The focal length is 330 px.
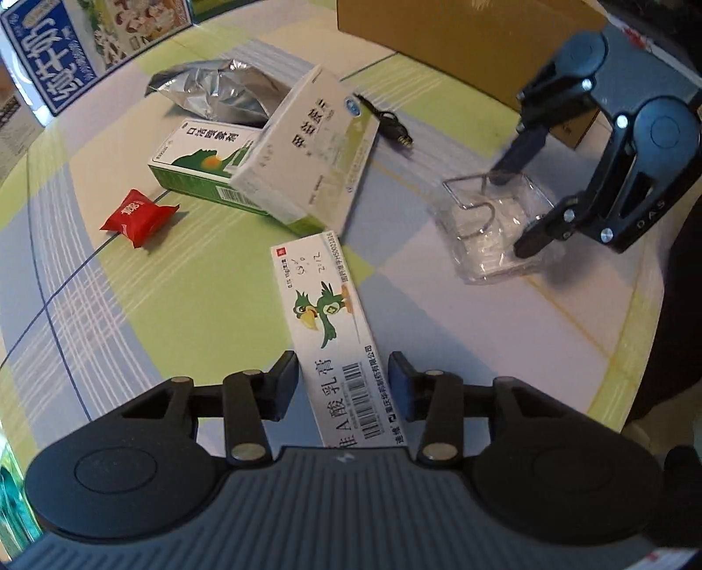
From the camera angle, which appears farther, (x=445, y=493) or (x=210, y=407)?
(x=210, y=407)

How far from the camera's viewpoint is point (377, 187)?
239mm

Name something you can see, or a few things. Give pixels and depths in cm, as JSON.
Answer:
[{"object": "bird-printed ointment box", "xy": [336, 333], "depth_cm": 16.7}, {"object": "red candy packet", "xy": [138, 217], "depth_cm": 20.5}, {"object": "white box", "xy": [307, 154], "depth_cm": 19.2}, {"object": "green box", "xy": [198, 167], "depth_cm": 21.0}]

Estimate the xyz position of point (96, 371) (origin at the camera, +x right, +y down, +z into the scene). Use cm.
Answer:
(-17.9, 6.6, 17.8)

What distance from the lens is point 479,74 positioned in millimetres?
281

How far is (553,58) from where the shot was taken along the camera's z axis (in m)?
0.15

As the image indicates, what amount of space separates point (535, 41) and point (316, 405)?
34.3 centimetres

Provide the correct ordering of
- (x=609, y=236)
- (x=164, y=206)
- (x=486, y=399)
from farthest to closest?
1. (x=164, y=206)
2. (x=609, y=236)
3. (x=486, y=399)

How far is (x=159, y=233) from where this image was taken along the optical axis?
22.4 cm

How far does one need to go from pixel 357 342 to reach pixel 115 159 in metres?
0.30

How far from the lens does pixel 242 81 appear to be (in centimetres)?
21.2

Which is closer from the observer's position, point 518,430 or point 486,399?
point 518,430

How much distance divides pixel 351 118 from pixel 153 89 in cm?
20.0

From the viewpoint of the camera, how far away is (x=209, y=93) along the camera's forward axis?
0.756 ft

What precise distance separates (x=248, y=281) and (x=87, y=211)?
19.3 centimetres

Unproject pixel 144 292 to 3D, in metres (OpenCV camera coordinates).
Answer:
(-0.145, 0.009, 0.204)

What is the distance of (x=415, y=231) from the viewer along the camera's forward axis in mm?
222

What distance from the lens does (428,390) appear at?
104mm
